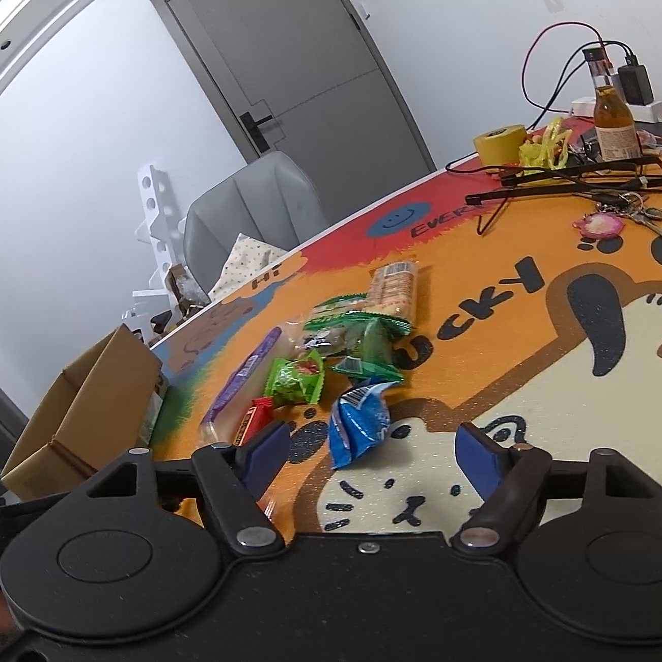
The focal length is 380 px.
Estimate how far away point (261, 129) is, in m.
1.696
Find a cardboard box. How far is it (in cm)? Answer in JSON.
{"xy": [102, 405], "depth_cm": 29.7}
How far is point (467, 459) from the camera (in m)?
0.116
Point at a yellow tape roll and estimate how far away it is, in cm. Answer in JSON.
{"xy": [498, 148], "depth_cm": 45.1}
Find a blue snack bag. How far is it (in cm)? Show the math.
Pixel: (359, 419)
Endpoints: (330, 418), (386, 430)
Span in the image = sqrt((386 - 330)^2 + (430 - 418)^2) = 57 px
Actual span ≈ 3.3 cm
Distance = focal length * actual span / span in the image = 380 * 3.3 / 57 = 22.0 cm
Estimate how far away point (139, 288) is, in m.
1.898
